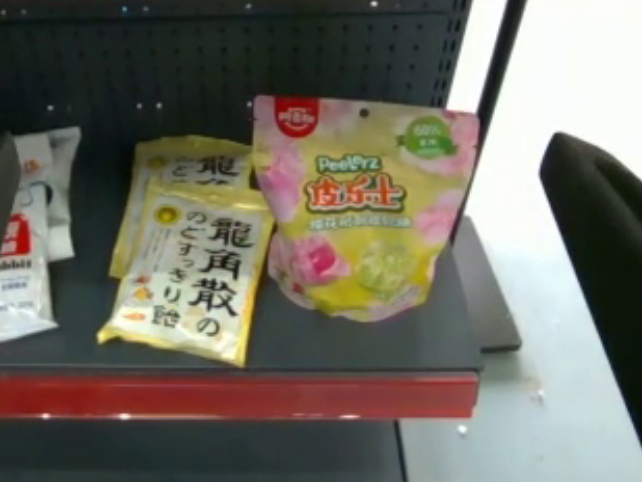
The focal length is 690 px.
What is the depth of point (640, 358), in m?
0.097
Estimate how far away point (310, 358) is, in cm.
58.9
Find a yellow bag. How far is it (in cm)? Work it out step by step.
Pixel: (181, 312)
Opposite edges: (131, 257), (259, 283)
Apparent size = √((259 − 131)² + (283 − 257)²) = 131 px
True size ≈ 12.2 cm
Depth = focal length × true size ÷ apparent size = 690 × 12.2 ÷ 131 = 64.3 cm
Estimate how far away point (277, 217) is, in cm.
57.6
